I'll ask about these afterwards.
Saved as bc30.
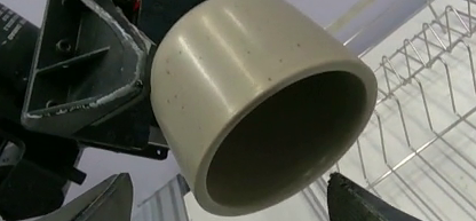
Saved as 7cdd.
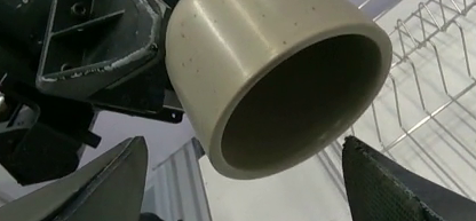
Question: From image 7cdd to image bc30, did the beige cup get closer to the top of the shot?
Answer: No

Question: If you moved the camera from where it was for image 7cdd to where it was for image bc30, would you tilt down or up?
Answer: Up

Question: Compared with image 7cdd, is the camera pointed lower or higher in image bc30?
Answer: Higher

